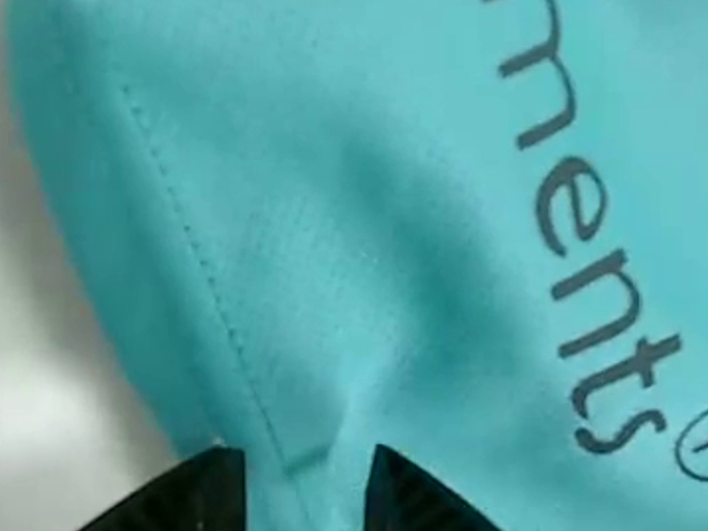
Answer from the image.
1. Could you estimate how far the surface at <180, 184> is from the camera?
About 12.5 centimeters from the camera.
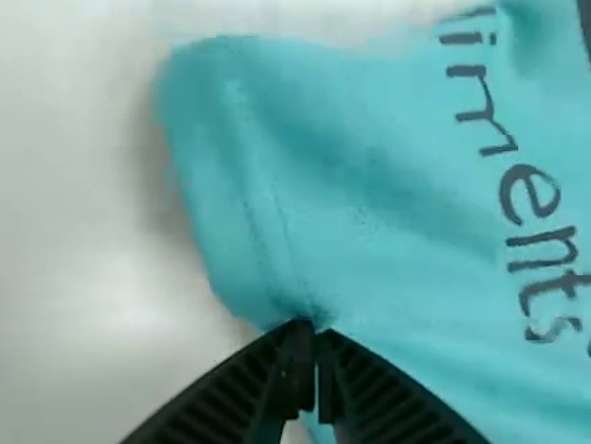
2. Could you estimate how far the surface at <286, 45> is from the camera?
About 12.6 centimeters from the camera.
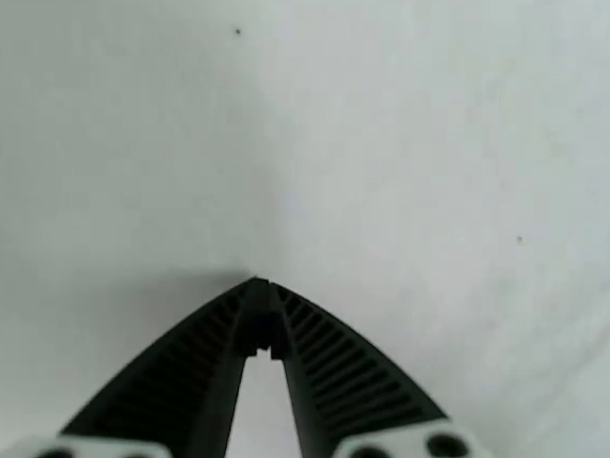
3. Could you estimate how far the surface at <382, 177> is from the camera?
About 11.2 centimeters from the camera.
